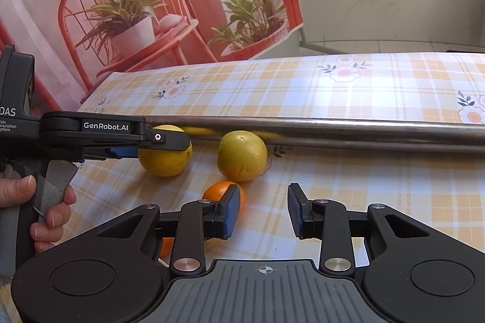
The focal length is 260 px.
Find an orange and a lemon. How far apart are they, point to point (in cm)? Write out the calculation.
Orange: at (214, 190), depth ≈ 19.7 cm
Lemon: at (241, 152), depth ≈ 21.4 cm
Offset in the image plane ≈ 3.6 cm
Depth offset = 21.4 - 19.7 = 1.7 cm
Straight-line distance = √(offset in the image plane² + depth offset²) = √(3.6² + 1.7²) = 4.0 cm
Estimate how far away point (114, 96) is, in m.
0.469
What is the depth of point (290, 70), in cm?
34.9
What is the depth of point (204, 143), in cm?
29.1
